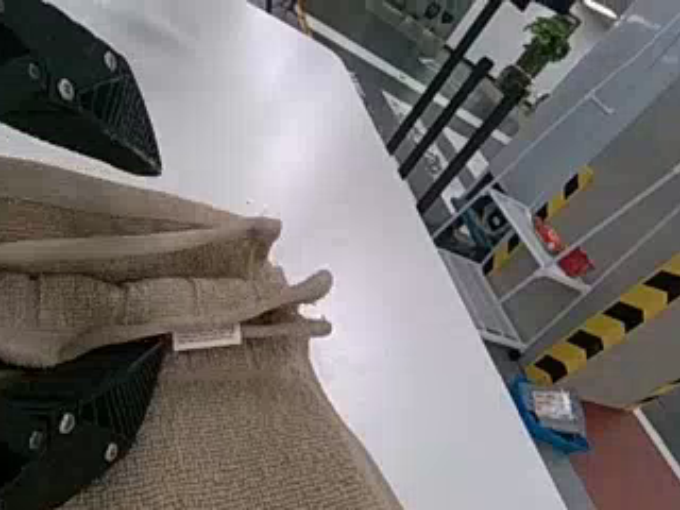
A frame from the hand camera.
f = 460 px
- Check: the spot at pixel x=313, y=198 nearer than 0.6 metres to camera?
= yep
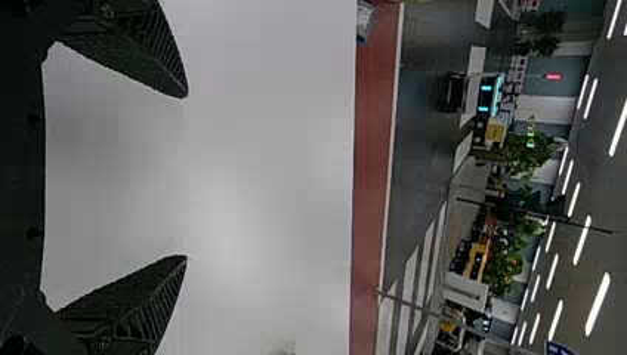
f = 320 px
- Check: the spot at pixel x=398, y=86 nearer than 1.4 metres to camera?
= nope
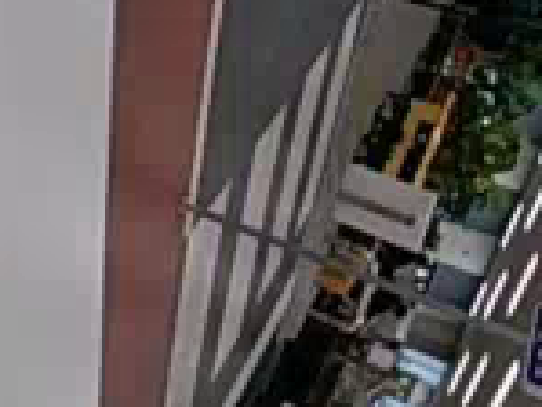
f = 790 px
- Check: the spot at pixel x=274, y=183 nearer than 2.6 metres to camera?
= nope
